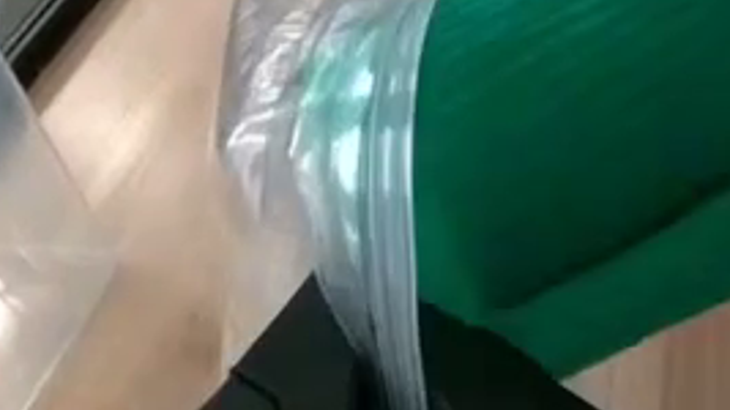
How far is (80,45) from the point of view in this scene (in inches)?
21.57

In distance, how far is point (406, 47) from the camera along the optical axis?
0.338ft

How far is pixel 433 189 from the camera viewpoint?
3.94 inches

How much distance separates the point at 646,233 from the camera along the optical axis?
4.18 inches

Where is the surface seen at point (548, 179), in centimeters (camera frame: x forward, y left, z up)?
(10.2, -2.0, 0.3)

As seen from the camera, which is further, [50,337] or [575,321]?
[50,337]

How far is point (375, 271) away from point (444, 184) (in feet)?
0.05

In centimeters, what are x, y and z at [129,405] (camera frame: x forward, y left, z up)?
(33.7, 9.1, -7.7)

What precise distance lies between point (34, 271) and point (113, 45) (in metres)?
0.23

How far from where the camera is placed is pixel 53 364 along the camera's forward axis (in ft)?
1.19

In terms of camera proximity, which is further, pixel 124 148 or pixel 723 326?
pixel 124 148

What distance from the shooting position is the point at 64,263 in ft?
1.19

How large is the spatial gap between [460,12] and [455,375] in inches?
1.86

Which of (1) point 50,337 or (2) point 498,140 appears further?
(1) point 50,337

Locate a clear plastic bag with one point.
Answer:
(332, 116)

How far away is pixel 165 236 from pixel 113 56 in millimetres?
175

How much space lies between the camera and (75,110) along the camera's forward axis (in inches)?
19.49

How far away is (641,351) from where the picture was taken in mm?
294
